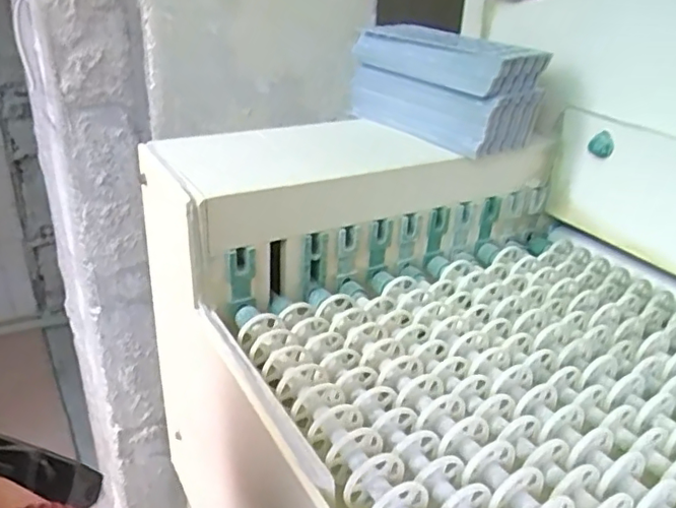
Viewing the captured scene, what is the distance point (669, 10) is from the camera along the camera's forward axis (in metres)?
0.633

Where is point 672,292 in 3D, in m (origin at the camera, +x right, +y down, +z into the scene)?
(0.315, 0.036, 0.565)

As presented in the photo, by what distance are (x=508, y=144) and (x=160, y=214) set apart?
0.341 meters

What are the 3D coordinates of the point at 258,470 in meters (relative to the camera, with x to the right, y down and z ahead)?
(-0.056, 0.151, 0.418)

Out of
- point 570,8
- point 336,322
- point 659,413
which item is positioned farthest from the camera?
point 570,8

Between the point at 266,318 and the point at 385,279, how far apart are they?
0.449 ft

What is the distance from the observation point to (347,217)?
0.530 metres

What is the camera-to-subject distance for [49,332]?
1.953 metres

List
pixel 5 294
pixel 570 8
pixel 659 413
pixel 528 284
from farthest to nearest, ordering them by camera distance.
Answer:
1. pixel 5 294
2. pixel 570 8
3. pixel 528 284
4. pixel 659 413

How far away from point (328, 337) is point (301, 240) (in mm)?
94

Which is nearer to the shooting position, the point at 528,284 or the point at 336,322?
the point at 336,322

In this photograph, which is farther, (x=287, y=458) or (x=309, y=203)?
(x=309, y=203)

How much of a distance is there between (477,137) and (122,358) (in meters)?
0.655

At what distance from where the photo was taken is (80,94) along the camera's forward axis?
2.440 ft

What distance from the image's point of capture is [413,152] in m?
0.613

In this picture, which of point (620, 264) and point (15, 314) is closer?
point (620, 264)

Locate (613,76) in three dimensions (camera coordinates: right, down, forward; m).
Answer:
(0.348, -0.224, 0.757)

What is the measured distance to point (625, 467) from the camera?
371mm

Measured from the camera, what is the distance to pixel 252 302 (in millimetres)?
515

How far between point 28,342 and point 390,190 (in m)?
1.844

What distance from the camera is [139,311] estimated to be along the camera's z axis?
3.032 ft

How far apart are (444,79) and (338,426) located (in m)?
0.358

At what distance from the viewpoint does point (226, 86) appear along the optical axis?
2.596 feet
